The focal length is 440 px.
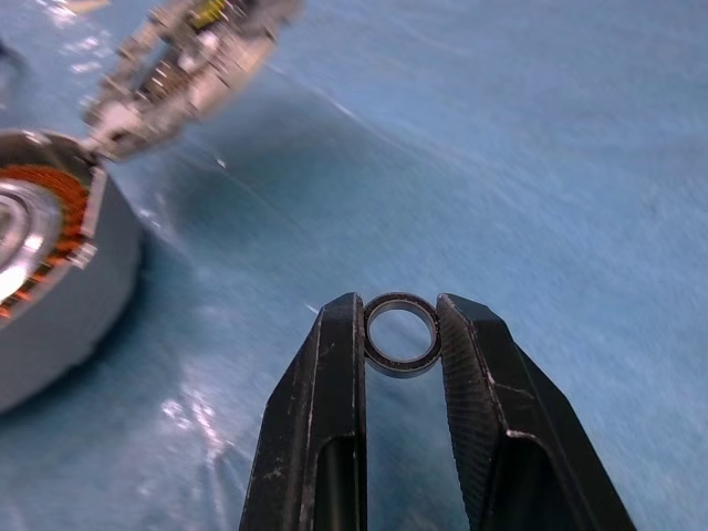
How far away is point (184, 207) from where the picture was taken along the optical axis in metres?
0.173

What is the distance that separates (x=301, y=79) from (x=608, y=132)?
143mm

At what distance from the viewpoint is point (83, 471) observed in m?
0.118

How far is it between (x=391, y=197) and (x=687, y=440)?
114 mm

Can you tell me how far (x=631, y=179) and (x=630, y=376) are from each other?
0.263ft

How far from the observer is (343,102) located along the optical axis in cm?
20.5

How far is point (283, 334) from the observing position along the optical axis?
0.136m

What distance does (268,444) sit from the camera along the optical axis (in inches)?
2.42

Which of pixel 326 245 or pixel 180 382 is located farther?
pixel 326 245

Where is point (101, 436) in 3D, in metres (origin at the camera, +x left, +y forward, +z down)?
(0.071, 0.123, 0.048)

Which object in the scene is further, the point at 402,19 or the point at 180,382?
the point at 402,19

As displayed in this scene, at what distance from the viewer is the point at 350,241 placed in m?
0.155

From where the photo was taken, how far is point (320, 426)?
0.201 ft

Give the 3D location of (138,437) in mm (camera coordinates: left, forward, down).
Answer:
(60, 122, 49)

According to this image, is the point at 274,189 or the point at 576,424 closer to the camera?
the point at 576,424

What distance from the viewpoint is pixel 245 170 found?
181 millimetres

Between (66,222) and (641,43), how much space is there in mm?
263

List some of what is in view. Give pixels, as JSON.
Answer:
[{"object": "bearing ring", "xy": [381, 352]}]
